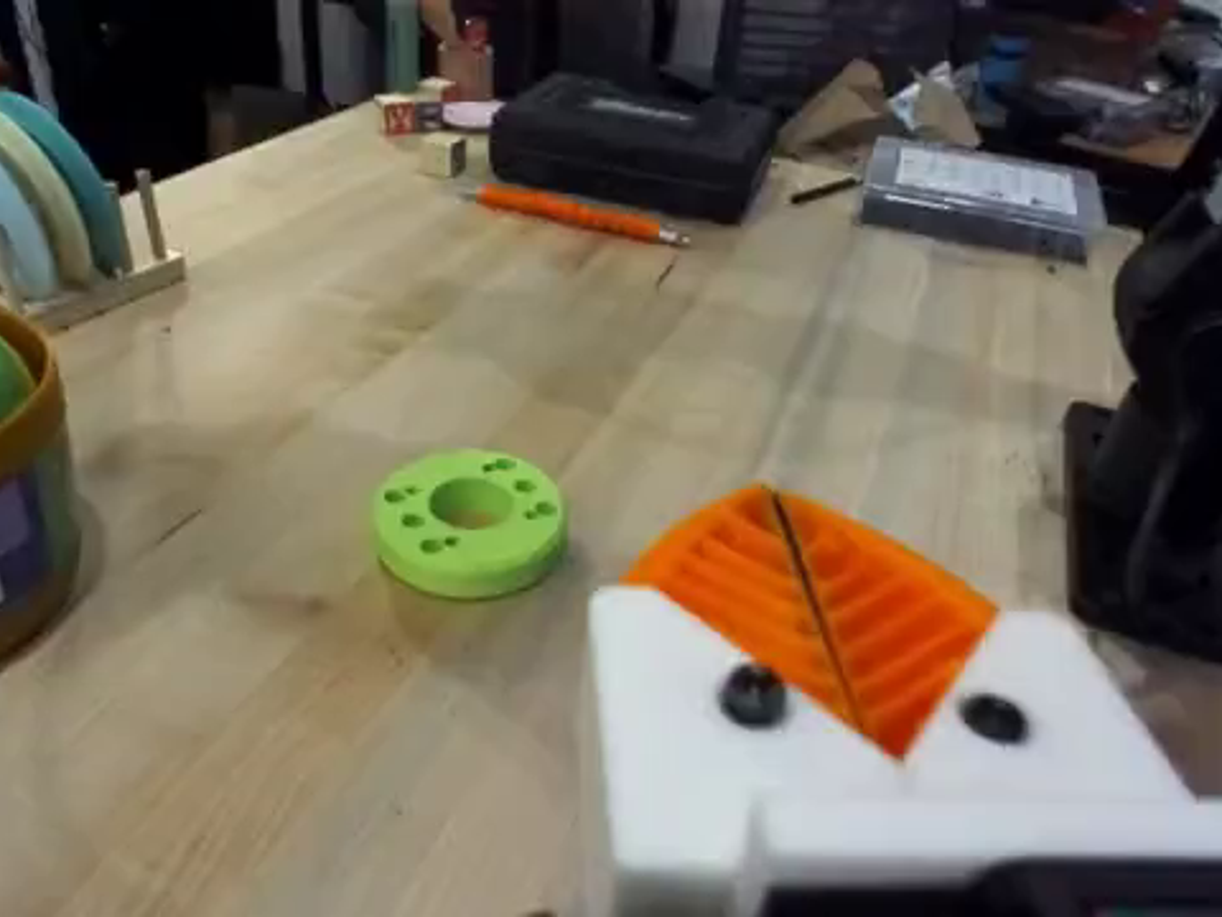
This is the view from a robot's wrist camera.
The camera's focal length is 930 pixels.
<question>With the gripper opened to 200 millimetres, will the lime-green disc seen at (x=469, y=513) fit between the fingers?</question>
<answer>Yes</answer>
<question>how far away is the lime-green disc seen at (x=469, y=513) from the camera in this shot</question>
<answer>437 millimetres</answer>
